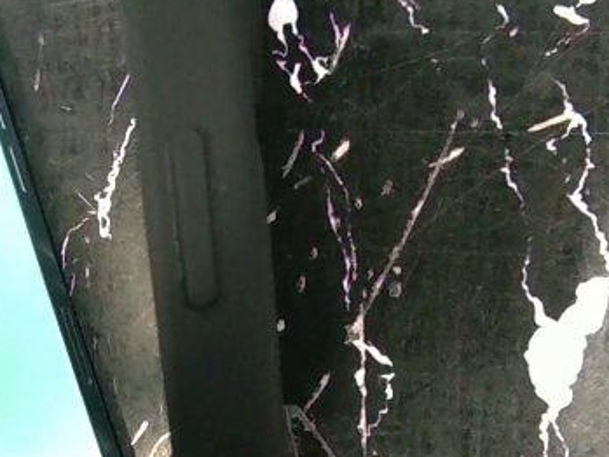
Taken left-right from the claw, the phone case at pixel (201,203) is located 4 mm to the left.
